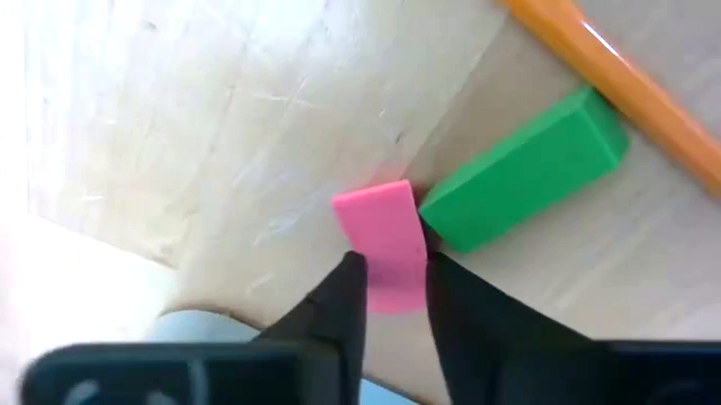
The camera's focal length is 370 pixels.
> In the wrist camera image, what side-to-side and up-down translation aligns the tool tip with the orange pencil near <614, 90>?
Adjust 4.2 centimetres right and 5.2 centimetres up.
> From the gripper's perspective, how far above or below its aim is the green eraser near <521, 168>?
Estimate: 3.5 centimetres up.
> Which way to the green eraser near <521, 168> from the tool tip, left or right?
Right.
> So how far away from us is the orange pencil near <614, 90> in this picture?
Close to 7.5 centimetres.
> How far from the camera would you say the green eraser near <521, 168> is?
Close to 8.2 centimetres.
